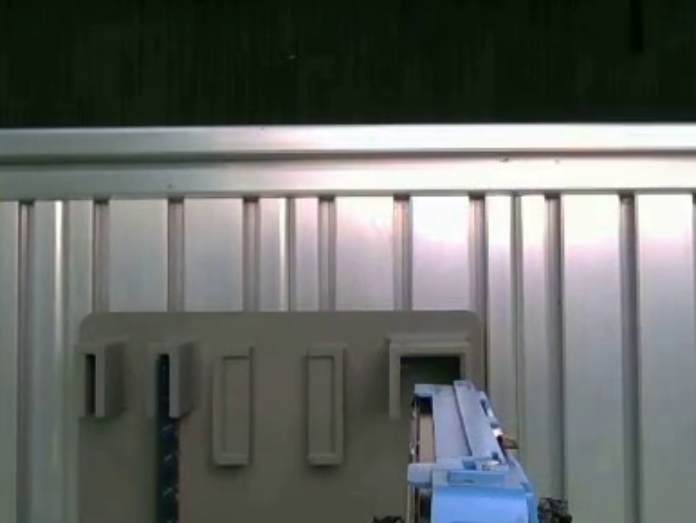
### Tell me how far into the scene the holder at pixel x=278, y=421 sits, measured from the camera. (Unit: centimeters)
The camera is 36.5 cm from the holder at pixel x=278, y=421.

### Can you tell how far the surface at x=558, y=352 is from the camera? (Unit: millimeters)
Around 365 mm.

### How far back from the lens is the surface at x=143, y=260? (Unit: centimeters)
Estimated at 38.4 cm.

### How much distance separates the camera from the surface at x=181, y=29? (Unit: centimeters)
Approximately 122.2 cm.

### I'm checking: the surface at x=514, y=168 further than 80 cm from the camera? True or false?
False.

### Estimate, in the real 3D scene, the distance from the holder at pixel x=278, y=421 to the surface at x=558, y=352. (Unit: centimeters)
Estimated: 14.8 cm.

